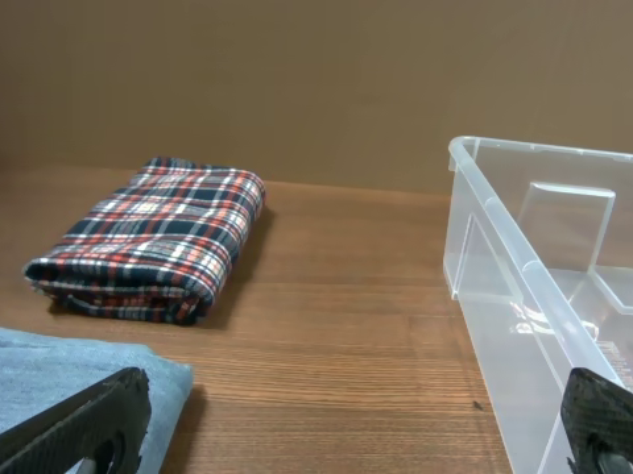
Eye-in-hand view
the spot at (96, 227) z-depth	0.393 m
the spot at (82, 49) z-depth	0.560 m
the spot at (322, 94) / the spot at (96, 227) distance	0.317 m
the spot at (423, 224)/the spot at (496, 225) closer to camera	the spot at (496, 225)
